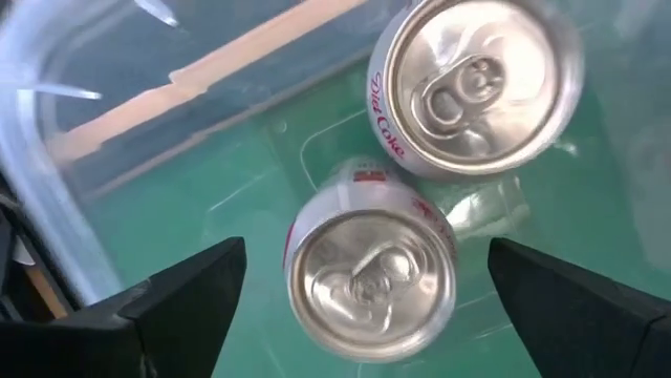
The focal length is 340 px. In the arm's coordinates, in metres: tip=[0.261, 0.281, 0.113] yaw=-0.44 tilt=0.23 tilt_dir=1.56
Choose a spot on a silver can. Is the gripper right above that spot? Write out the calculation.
Silver can: pixel (476, 68)
Where the gripper would land: (369, 251)
Error right in the image ≈ 0.027 m
Error up in the image ≈ 0.053 m
Image right, in the arm's axes = (cos(yaw), sin(yaw)) = (cos(-0.44), sin(-0.44)) = (0.905, -0.426)
Image up, in the arm's axes = (-sin(yaw), cos(yaw)) = (0.426, 0.905)
Move = error right × image right + error up × image up = 0.027 × (0.905, -0.426) + 0.053 × (0.426, 0.905) = (0.047, 0.036) m
Target = tip + move = (0.261, 0.281) + (0.047, 0.036) = (0.308, 0.317) m
Distance to move = √(0.047² + 0.036²) = 0.059 m
Lined up (within 0.02 m)? 0.059 ≥ 0.02, so no
